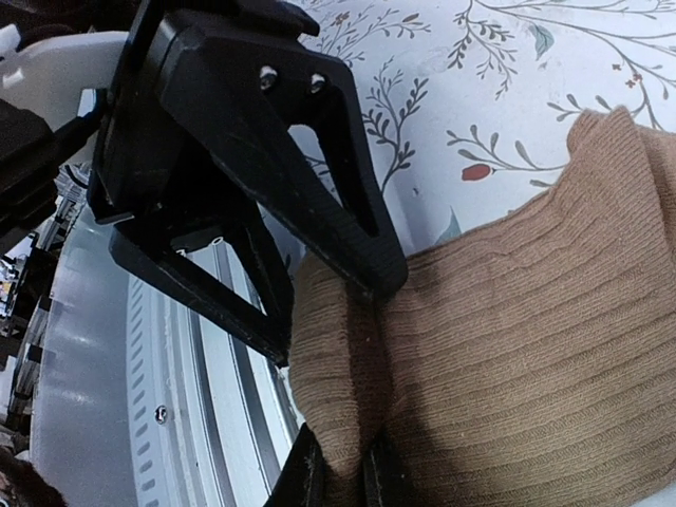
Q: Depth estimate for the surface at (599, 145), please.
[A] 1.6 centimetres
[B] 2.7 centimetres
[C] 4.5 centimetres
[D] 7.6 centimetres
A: [D] 7.6 centimetres
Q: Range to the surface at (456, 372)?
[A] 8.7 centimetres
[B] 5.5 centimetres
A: [A] 8.7 centimetres
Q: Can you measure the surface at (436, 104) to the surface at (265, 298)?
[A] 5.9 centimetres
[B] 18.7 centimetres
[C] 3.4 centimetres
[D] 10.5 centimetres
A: [D] 10.5 centimetres
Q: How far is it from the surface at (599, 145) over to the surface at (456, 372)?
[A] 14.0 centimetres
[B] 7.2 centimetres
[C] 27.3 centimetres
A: [B] 7.2 centimetres
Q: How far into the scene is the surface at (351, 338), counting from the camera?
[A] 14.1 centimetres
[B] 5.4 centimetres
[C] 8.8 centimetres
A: [C] 8.8 centimetres
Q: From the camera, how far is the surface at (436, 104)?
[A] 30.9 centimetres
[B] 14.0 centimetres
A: [B] 14.0 centimetres
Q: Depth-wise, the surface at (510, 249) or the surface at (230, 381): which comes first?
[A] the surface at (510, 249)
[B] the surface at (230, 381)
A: [A] the surface at (510, 249)
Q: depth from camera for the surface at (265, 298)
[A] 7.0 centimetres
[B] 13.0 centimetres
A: [B] 13.0 centimetres
